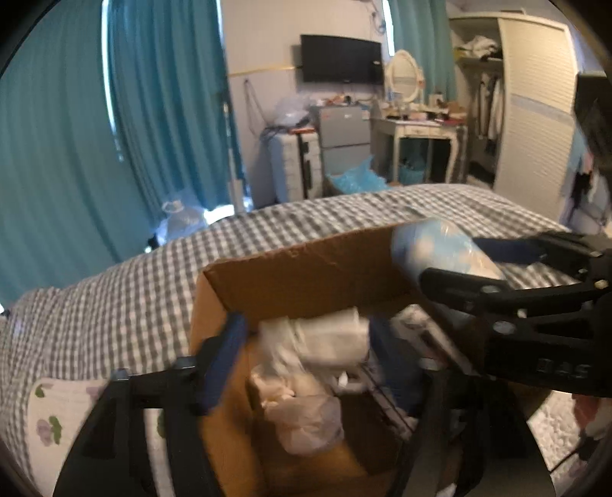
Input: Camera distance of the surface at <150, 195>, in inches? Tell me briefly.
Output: The estimated depth of the surface at <150, 195> from the camera is 63.3 in.
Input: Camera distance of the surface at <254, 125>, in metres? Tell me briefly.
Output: The surface at <254, 125> sits 1.601 m from the camera.
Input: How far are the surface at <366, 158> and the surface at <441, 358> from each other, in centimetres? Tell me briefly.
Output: The estimated distance from the surface at <441, 358> to the surface at <366, 158> is 169.7 cm.
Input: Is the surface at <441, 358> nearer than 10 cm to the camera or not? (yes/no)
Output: No
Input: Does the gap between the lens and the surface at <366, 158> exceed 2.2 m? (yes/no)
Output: No
